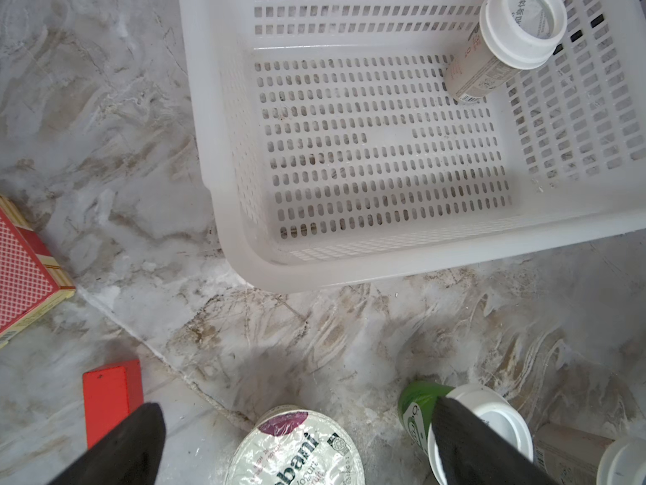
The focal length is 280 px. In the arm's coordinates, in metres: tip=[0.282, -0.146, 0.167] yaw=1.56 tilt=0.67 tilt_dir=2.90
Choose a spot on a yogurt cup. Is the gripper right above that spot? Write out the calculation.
Yogurt cup: pixel (296, 457)
Going straight down, the gripper lands at: (268, 349)
Error right in the picture ≈ 0.016 m
Error up in the picture ≈ -0.058 m
Picture right, in the arm's axes = (cos(yaw), sin(yaw)) = (cos(1.56), sin(1.56)) = (0.011, 1.000)
Picture up, in the arm's axes = (-sin(yaw), cos(yaw)) = (-1.000, 0.011)
Move = error right × picture right + error up × picture up = 0.016 × (0.011, 1.000) + (-0.058) × (-1.000, 0.011) = (0.058, 0.015) m
Target = tip + move = (0.282, -0.146) + (0.058, 0.015) = (0.340, -0.131) m
Length of the move = √(0.058² + 0.015²) = 0.060 m
Lined up (within 0.02 m)? 0.060 ≥ 0.02, so no
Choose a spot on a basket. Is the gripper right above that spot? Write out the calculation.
Basket: pixel (363, 178)
Going straight down, the gripper lands at: (268, 349)
Error right in the picture ≈ 0.088 m
Error up in the picture ≈ 0.147 m
Picture right, in the arm's axes = (cos(yaw), sin(yaw)) = (cos(1.56), sin(1.56)) = (0.011, 1.000)
Picture up, in the arm's axes = (-sin(yaw), cos(yaw)) = (-1.000, 0.011)
Move = error right × picture right + error up × picture up = 0.088 × (0.011, 1.000) + 0.147 × (-1.000, 0.011) = (-0.146, 0.090) m
Target = tip + move = (0.282, -0.146) + (-0.146, 0.090) = (0.136, -0.056) m
Length of the move = √((-0.146)² + 0.090²) = 0.172 m
Lined up (within 0.02 m)? 0.172 ≥ 0.02, so no
